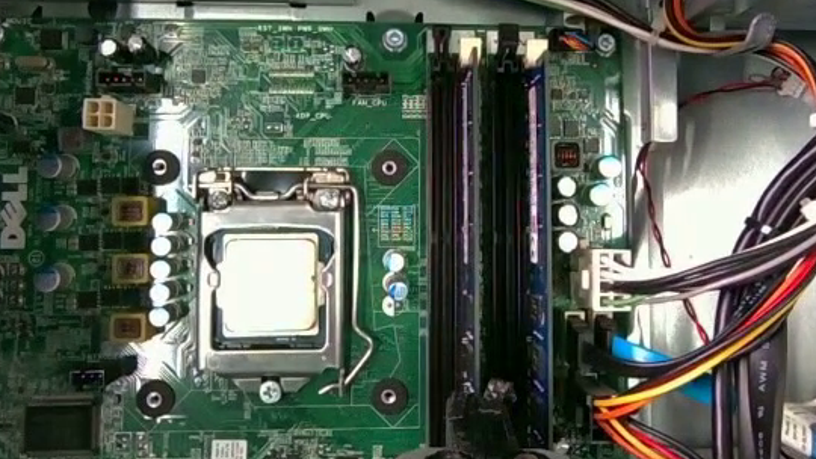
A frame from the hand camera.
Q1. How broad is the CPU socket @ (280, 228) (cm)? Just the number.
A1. 5

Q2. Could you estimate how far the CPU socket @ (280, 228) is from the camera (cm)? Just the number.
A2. 19

